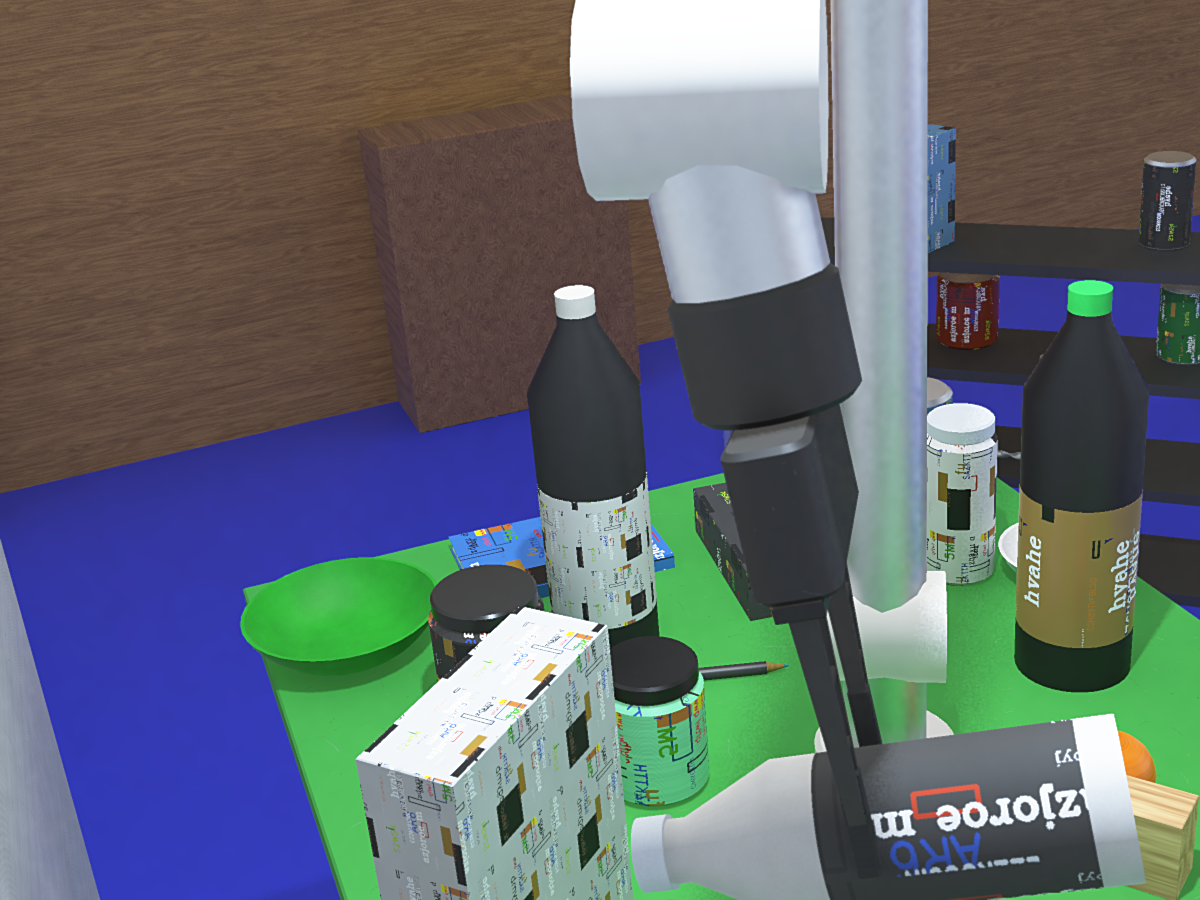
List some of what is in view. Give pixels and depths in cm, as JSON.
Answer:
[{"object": "bottle", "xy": [923, 821], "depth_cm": 59.4}]

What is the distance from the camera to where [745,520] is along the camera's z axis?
54.1 cm

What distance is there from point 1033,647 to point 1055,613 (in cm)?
4.1

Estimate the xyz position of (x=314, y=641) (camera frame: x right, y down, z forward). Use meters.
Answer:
(-0.245, 0.164, 1.371)

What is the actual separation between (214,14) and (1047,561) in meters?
2.799

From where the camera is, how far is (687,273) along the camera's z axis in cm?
55.7

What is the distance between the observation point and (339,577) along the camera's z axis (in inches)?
55.83

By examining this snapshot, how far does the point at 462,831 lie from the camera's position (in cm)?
83.9

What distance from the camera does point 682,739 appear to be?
3.645ft

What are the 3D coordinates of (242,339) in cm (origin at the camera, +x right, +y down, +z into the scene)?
(-85.0, -26.3, 379.7)

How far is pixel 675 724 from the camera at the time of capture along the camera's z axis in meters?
1.103

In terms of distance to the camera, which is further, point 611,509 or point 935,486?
point 935,486

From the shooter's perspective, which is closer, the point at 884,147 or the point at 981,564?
the point at 884,147

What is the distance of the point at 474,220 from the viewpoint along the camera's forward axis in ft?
12.004

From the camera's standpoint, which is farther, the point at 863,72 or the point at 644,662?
the point at 644,662

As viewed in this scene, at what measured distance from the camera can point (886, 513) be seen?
1033mm

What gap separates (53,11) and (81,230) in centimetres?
47.5

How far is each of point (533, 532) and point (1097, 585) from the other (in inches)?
21.08
